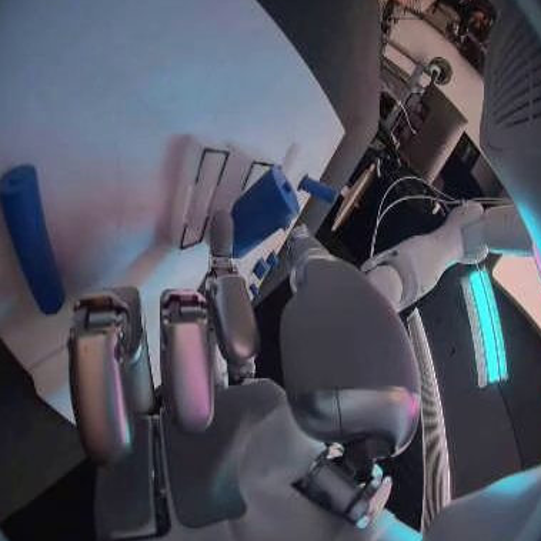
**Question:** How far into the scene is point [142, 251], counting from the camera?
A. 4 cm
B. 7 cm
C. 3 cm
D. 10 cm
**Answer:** D

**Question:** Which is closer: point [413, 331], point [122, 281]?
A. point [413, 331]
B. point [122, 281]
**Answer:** B

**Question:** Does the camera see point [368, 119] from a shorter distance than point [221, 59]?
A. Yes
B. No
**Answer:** B

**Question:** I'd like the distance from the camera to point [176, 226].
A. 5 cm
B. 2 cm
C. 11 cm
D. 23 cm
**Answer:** C

